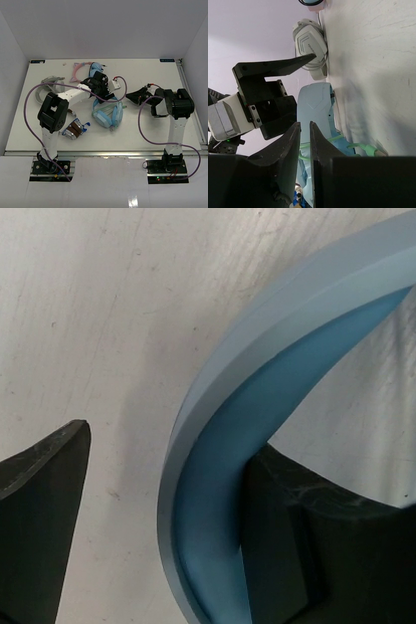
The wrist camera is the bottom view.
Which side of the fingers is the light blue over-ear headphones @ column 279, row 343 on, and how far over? right 0.026 m
